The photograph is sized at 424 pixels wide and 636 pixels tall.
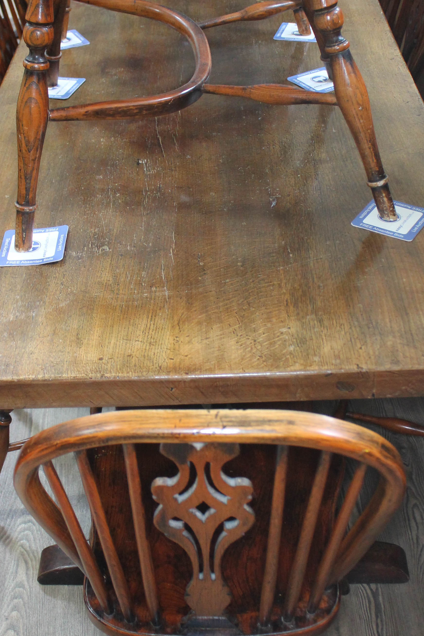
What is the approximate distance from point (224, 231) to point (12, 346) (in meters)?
0.37

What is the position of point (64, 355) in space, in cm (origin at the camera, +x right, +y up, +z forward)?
(-19, -5, 102)

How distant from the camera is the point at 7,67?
72.3 inches

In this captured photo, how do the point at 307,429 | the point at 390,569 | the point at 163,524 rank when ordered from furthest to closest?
1. the point at 390,569
2. the point at 163,524
3. the point at 307,429

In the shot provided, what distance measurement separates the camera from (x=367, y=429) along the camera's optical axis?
73 centimetres

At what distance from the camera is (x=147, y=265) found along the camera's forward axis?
1163 millimetres

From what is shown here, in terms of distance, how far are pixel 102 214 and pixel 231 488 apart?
1.99ft

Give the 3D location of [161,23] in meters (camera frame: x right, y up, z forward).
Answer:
(-0.12, 0.66, 1.82)

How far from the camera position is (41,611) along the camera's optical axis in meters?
1.53

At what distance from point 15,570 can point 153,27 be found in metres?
1.20

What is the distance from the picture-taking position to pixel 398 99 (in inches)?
59.9

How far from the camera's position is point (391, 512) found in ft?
2.88

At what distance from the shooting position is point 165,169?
1364 mm

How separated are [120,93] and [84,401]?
76 centimetres

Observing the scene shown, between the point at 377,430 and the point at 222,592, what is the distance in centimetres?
90

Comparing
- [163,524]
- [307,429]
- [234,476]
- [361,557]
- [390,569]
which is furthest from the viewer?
[390,569]

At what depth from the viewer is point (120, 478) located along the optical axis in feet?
3.89

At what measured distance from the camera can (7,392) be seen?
3.27 feet

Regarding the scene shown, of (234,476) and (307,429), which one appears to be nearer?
(307,429)

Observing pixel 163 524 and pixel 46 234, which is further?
pixel 46 234

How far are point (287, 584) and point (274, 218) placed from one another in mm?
538

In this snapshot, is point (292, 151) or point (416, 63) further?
point (416, 63)

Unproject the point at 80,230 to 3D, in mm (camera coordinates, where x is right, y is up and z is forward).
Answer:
(-203, 135, 1238)
